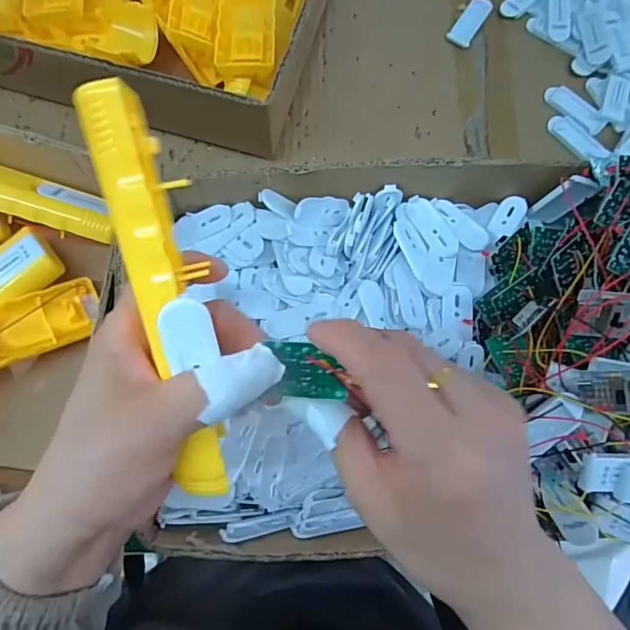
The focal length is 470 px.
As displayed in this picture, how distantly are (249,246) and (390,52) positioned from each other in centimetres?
25.1

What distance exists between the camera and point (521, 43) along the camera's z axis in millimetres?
438

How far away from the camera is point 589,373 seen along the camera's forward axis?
0.266 metres

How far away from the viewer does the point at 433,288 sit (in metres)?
0.319

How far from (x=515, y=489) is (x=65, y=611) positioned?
7.31 inches

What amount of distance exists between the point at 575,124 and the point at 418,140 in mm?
139

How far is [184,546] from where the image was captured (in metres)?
0.280

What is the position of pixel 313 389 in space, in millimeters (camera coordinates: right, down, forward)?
(-1, 32, 204)

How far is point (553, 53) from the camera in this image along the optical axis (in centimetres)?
43.7

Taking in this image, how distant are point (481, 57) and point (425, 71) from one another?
55 mm

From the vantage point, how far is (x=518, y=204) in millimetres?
339

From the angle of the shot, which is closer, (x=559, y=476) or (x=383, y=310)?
(x=559, y=476)

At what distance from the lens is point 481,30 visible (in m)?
0.438

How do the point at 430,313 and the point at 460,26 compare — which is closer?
the point at 430,313

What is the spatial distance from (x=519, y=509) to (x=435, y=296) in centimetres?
17.0

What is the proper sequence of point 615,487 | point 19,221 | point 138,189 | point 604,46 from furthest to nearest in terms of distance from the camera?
1. point 604,46
2. point 19,221
3. point 615,487
4. point 138,189

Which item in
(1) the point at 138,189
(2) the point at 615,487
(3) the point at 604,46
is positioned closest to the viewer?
(1) the point at 138,189

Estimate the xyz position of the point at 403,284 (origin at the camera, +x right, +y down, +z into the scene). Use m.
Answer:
(0.060, -0.020, 0.321)

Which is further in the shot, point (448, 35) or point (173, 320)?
point (448, 35)

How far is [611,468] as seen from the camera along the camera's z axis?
0.864ft

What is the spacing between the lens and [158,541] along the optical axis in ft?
0.930

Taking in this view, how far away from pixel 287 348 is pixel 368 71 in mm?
337

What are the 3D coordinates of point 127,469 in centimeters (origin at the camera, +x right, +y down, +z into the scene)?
(-6.7, 5.5, 17.2)
